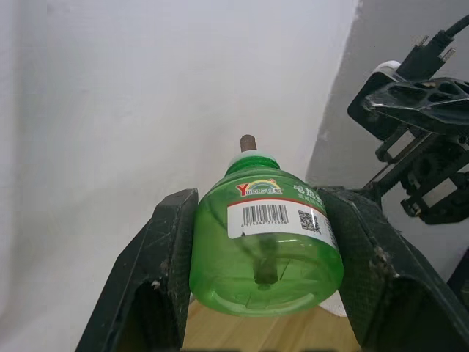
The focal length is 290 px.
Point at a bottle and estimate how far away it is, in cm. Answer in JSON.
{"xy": [267, 260], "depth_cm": 6.6}
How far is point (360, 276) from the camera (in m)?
0.068
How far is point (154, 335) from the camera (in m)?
0.063
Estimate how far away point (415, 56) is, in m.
0.178
